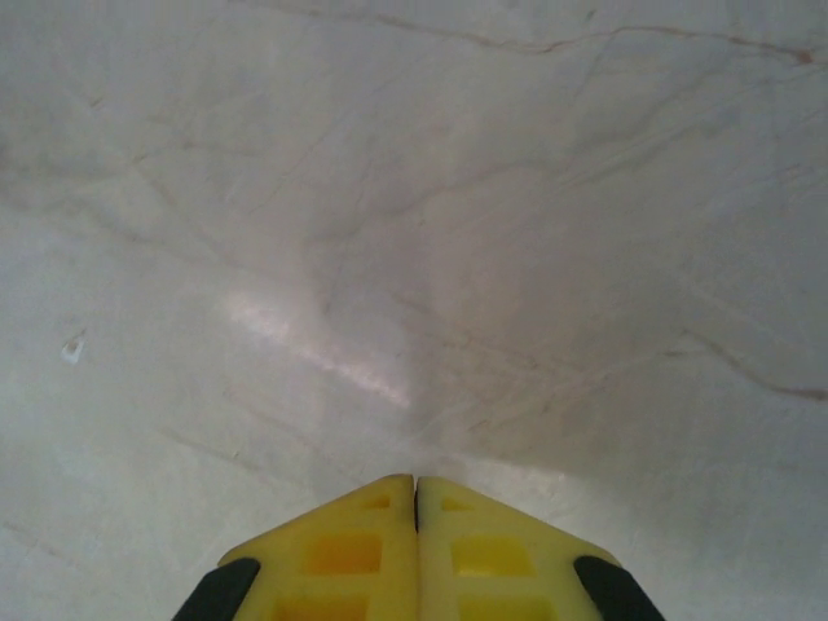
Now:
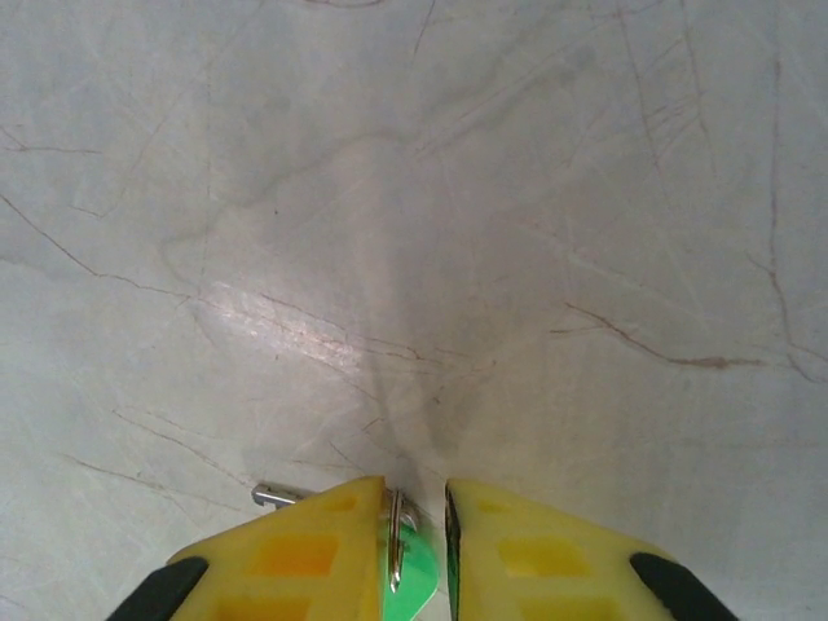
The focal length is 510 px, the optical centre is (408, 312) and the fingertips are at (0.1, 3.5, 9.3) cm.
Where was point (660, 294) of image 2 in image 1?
[771, 328]
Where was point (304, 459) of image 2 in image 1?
[406, 452]
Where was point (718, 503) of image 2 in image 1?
[803, 525]
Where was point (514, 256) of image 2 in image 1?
[640, 283]
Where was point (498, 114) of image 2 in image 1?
[644, 157]
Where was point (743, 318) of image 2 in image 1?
out of view
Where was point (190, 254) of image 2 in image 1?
[331, 253]
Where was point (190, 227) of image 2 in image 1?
[335, 228]
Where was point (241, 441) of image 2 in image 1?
[346, 430]
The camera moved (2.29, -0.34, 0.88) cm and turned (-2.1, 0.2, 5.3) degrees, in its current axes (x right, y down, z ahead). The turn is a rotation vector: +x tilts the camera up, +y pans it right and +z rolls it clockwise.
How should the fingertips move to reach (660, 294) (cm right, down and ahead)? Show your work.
In image 1: (771, 328)
Lens distortion: small
With the camera's turn undone = (771, 328) rotated by (2.1, -0.2, -5.3) degrees = (768, 276)
Disparity in x = 768 - 660 = 108 px
Pixels from centre = 768 - 408 = 360 px
Depth = (focal length * move right - pixels from centre * move ahead) / disparity = (510 * 2.29 - 360 * 0.88) / 108 = (1167.9 - 316.8) / 108 = 851.1 / 108 = 7.9 cm
Right of the camera = (x - centre x) * depth / focal length = (660 - 408) * 7.9 / 510 = 3.9 cm
Down from the camera = (y - centre y) * depth / focal length = (294 - 312) * 7.9 / 510 = -0.3 cm
Offset = (right, down, depth) - fingertips = (3.9, -0.3, 7.9) - (0.1, 3.5, 9.3) = (3.8, -3.8, -1.4) cm
Is that point where the fingertips would close? no
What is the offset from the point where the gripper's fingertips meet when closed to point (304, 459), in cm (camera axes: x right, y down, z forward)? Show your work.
In image 1: (406, 452)
Lens distortion: small
With the camera's turn undone = (406, 452) rotated by (2.1, -0.2, -5.3) degrees = (416, 432)
Disparity in x = 416 - 304 = 112 px
Pixels from centre = 416 - 408 = 8 px
Depth = (focal length * move right - pixels from centre * move ahead) / disparity = (510 * 2.29 - 8 * 0.88) / 112 = (1167.9 - 7.04) / 112 = 1160.86 / 112 = 10.4 cm
Right of the camera = (x - centre x) * depth / focal length = (304 - 408) * 10.4 / 510 = -2.1 cm
Down from the camera = (y - centre y) * depth / focal length = (459 - 312) * 10.4 / 510 = 3.0 cm
Offset = (right, down, depth) - fingertips = (-2.1, 3.0, 10.4) - (0.1, 3.5, 9.3) = (-2.2, -0.5, 1.1) cm
Is that point where the fingertips would close? maybe
